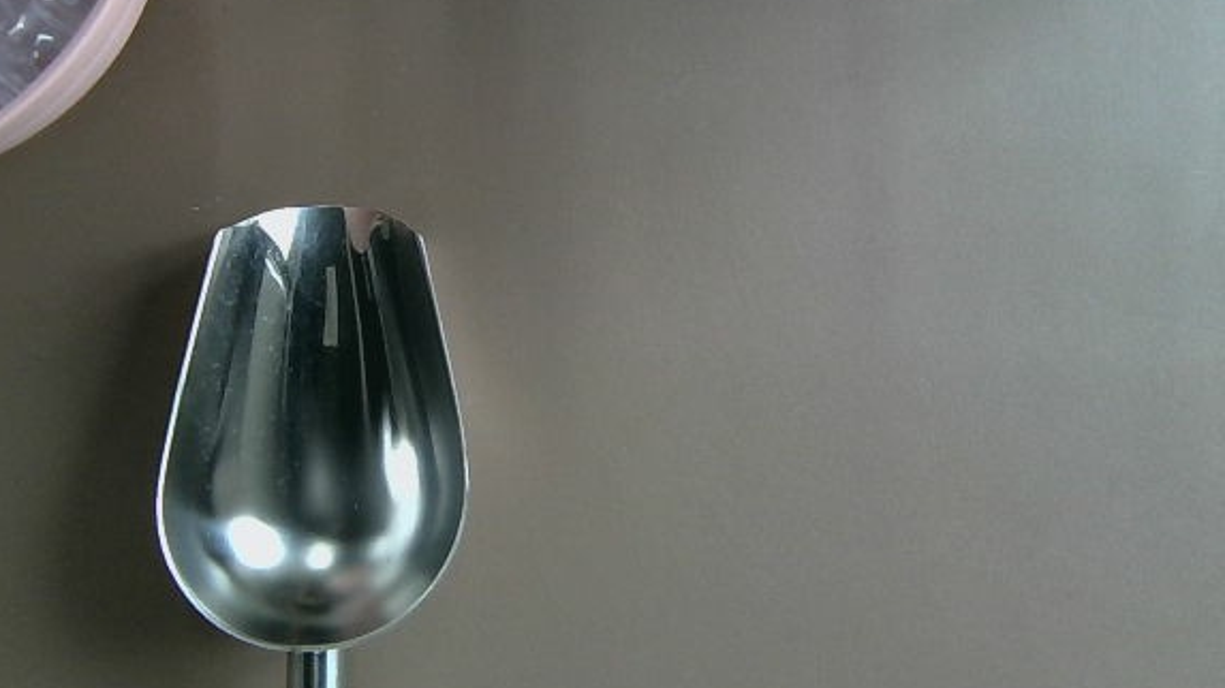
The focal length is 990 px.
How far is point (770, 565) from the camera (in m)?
0.372
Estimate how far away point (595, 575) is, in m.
0.366
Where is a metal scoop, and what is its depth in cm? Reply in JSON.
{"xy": [311, 494], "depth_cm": 33.2}
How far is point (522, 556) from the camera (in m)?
0.364
